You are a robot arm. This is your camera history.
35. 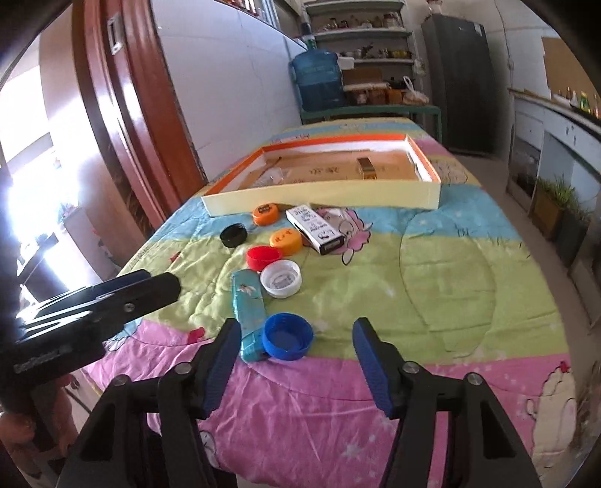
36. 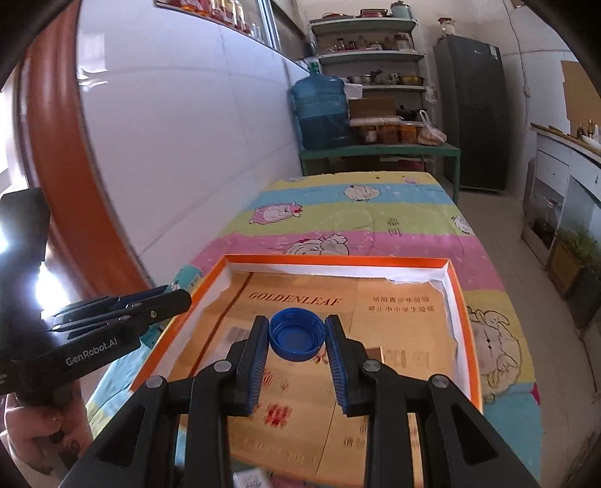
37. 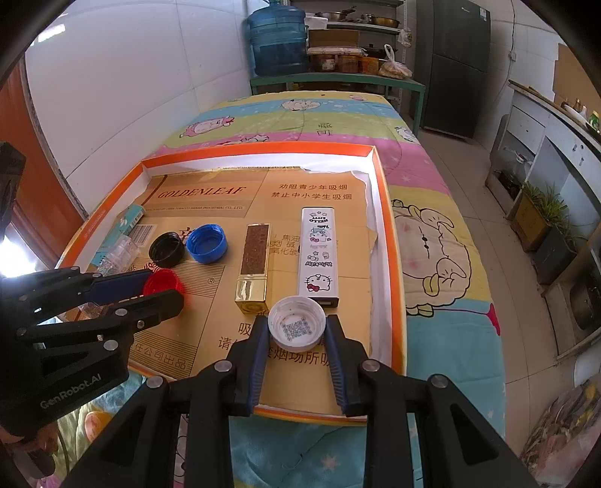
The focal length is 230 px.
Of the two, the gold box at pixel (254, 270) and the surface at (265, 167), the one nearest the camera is the gold box at pixel (254, 270).
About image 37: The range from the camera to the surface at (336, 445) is 9.1 cm.
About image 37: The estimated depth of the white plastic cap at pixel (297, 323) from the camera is 12.0 cm.
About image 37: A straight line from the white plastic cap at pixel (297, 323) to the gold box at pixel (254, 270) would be 4.1 cm long.
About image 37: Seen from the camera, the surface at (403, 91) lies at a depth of 155.3 cm.
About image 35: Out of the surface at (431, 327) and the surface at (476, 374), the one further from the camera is the surface at (431, 327).
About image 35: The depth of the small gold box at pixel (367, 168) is 28.0 cm.
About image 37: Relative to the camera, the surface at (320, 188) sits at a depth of 21.2 cm.
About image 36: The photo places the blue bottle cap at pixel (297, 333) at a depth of 12.1 cm.
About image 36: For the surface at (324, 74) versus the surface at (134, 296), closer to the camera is the surface at (134, 296).
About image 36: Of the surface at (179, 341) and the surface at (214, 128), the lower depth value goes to the surface at (179, 341).
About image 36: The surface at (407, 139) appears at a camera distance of 93.6 cm.
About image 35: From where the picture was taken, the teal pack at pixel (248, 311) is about 15.7 cm away.
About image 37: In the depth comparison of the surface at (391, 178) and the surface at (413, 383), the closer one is the surface at (413, 383).
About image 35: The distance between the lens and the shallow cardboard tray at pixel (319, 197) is 25.0 cm.
